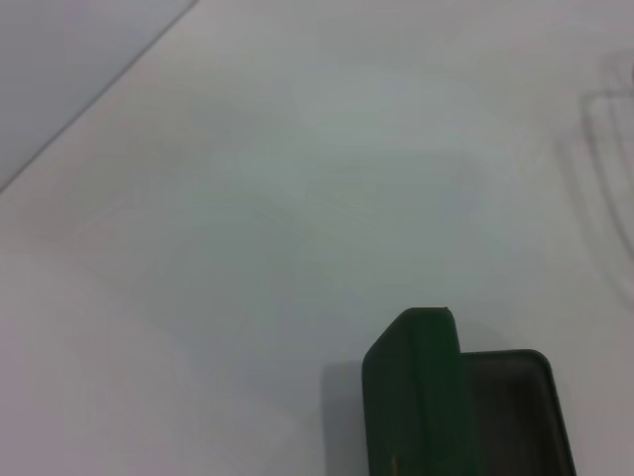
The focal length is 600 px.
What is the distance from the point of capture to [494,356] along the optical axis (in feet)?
0.89

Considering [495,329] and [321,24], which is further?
[321,24]

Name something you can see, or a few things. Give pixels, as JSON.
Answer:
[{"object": "lid", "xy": [416, 392]}]

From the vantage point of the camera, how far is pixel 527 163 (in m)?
0.32

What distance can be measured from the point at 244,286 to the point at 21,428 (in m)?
0.12

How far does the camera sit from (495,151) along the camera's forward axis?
0.33 metres

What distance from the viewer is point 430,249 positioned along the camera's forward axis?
0.30 m

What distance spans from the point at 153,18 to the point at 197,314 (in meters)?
0.20

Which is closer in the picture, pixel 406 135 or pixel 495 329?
pixel 495 329

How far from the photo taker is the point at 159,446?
26.7cm

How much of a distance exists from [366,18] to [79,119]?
0.18m

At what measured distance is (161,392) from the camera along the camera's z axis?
0.28m

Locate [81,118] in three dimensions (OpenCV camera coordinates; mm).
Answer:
(-133, -71, 354)

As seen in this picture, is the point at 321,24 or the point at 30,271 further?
the point at 321,24

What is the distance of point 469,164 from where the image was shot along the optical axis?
326mm

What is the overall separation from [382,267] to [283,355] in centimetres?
6.6

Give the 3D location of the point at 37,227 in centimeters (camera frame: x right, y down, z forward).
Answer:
(-14.5, -0.7, 32.2)

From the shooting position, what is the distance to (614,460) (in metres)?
0.25
